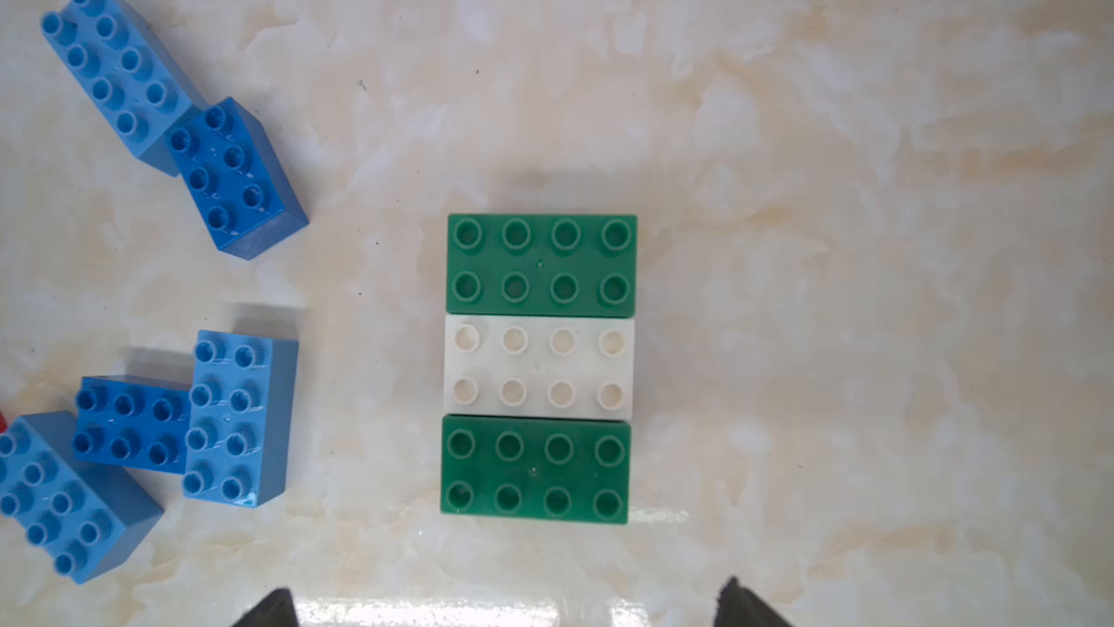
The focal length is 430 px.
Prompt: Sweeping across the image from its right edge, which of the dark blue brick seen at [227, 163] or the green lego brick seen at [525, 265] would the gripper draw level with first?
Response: The green lego brick.

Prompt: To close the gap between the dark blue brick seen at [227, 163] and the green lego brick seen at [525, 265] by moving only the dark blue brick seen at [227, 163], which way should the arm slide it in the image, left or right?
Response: Right.

